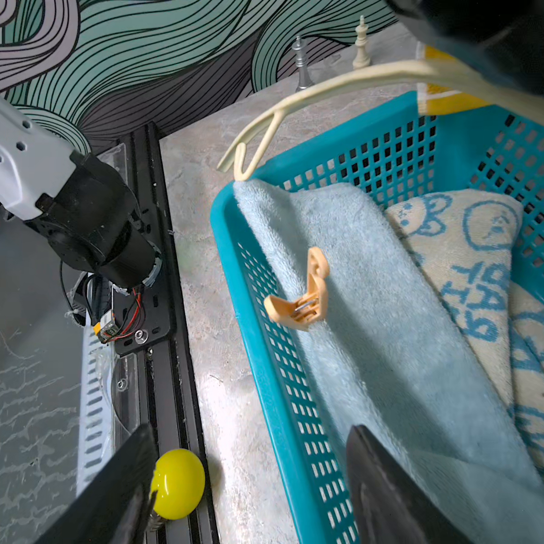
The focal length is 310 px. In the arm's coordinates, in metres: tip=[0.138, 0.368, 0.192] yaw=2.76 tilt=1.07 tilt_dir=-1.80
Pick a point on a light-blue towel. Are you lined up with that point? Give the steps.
Light-blue towel: at (391, 329)
Where the gripper would land if lowered straight down: (288, 461)
Offset right in the picture: about 0.072 m
Offset up in the picture: about 0.074 m
Picture right, in the arm's axes = (cos(yaw), sin(yaw)) = (cos(2.76), sin(2.76)) = (-0.928, 0.372)
Picture up, in the arm's axes = (-sin(yaw), cos(yaw)) = (-0.372, -0.928)
Move = offset right * picture right + offset up * picture up = 0.072 * (-0.928, 0.372) + 0.074 * (-0.372, -0.928) = (-0.094, -0.042) m
Target = tip + move = (0.138, 0.368) + (-0.094, -0.042) = (0.044, 0.326) m
Distance to move = sqrt((-0.094)^2 + (-0.042)^2) = 0.103 m
Lined up (within 0.02 m)? 0.103 >= 0.02, so no
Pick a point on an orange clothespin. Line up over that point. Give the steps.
Orange clothespin: at (320, 299)
Where the gripper would land if lowered straight down: (288, 461)
Offset right in the picture: about 0.028 m
Offset up in the picture: about 0.067 m
Picture right, in the arm's axes = (cos(yaw), sin(yaw)) = (cos(2.76), sin(2.76)) = (-0.928, 0.372)
Picture up, in the arm's axes = (-sin(yaw), cos(yaw)) = (-0.372, -0.928)
Move = offset right * picture right + offset up * picture up = 0.028 * (-0.928, 0.372) + 0.067 * (-0.372, -0.928) = (-0.051, -0.052) m
Target = tip + move = (0.138, 0.368) + (-0.051, -0.052) = (0.087, 0.316) m
Distance to move = sqrt((-0.051)^2 + (-0.052)^2) = 0.073 m
Lined up before the move (within 0.02 m)? 0.073 >= 0.02, so no
